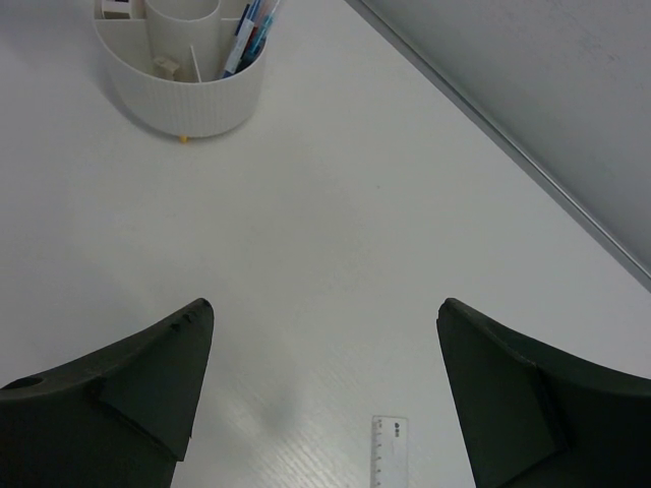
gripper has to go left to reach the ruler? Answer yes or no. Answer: No.
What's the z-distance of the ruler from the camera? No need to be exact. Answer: Approx. 34 cm.
